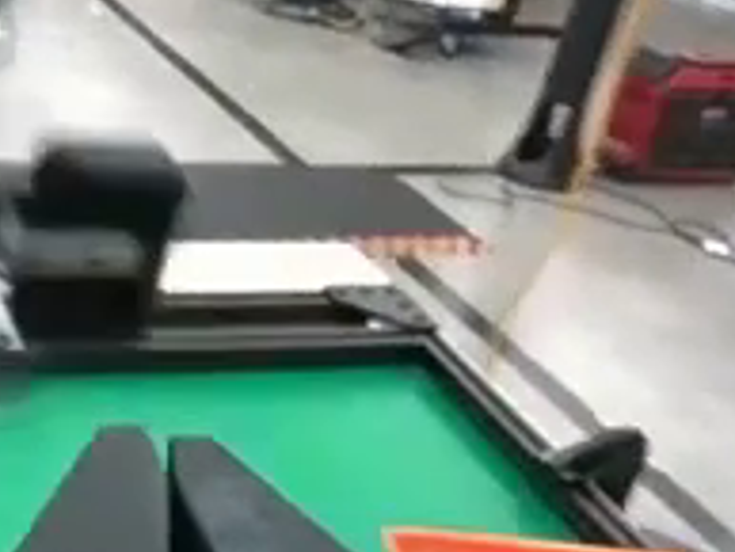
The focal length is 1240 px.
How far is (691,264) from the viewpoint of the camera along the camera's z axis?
3.525 meters

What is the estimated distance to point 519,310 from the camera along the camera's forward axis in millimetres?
3038

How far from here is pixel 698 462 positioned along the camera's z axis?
8.569ft

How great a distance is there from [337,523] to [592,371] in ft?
7.298

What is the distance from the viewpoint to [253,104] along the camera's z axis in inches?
150.58

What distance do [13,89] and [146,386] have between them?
2964 millimetres

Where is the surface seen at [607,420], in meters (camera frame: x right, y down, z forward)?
(0.456, 0.291, 2.675)

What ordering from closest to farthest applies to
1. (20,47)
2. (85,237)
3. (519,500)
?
(85,237)
(519,500)
(20,47)

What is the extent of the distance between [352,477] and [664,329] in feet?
8.233

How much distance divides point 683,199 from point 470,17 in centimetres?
123.1

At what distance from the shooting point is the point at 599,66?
3.730 m

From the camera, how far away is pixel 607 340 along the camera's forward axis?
300.4 centimetres

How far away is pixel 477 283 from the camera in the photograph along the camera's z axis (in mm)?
3110

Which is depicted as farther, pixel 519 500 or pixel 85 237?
pixel 519 500

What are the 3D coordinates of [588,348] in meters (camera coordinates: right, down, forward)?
(0.461, 0.161, 2.942)

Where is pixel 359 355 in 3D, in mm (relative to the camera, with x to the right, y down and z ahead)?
(-9, 53, 836)

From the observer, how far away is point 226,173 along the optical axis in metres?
3.308

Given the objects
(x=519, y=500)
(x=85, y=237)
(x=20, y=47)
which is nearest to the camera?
(x=85, y=237)

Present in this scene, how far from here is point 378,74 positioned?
438.0 cm

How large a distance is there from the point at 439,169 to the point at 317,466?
118.89 inches

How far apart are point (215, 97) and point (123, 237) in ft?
11.443

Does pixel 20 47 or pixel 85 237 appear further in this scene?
pixel 20 47
